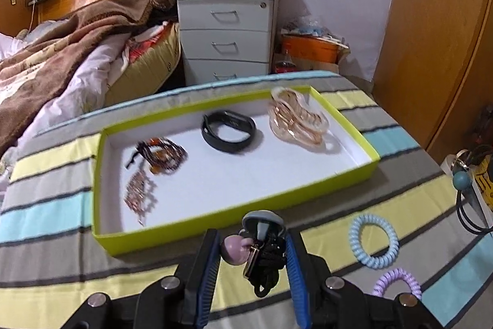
<question>If the gripper fingers can only open to 4 cm, is the smooth black wristband narrow enough to fit between them? (Y/N)</question>
<answer>N</answer>
<question>If the tray at pixel (x=215, y=187) marks the destination, how far should the smooth black wristband at pixel (x=240, y=122) travel left/right, up/down and forward/back as the camera sees it? Report lengths in cm. A rough figure will do.</question>
<answer>left by 2 cm, down by 7 cm, back by 5 cm</answer>
